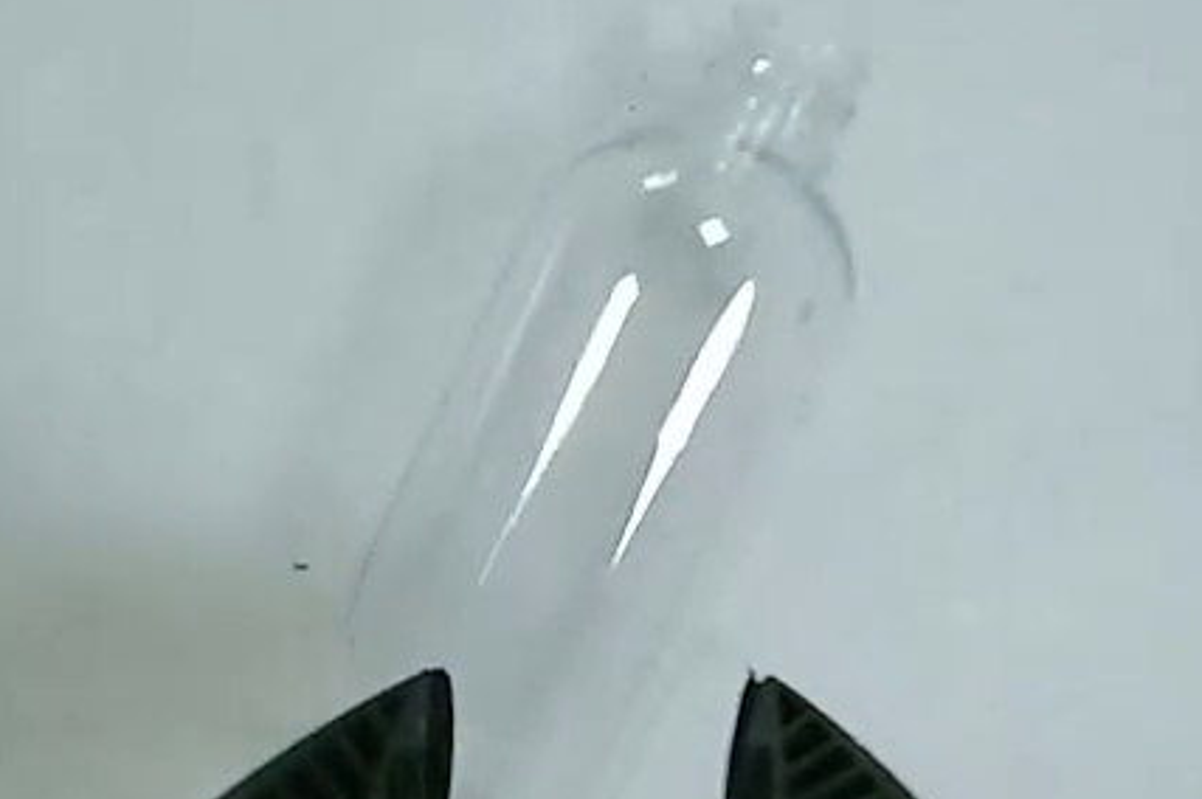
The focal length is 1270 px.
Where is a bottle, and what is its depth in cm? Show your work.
Location: (660, 324)
Opposite edges: (455, 375), (743, 516)
Span in the image = sqrt((743 - 455)^2 + (516 - 375)^2) = 321 px
Actual span ≈ 4.8 cm
Depth = focal length * actual span / span in the image = 1270 * 4.8 / 321 = 19.0 cm
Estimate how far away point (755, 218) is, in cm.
18.7
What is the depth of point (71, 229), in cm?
17.9
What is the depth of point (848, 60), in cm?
18.8
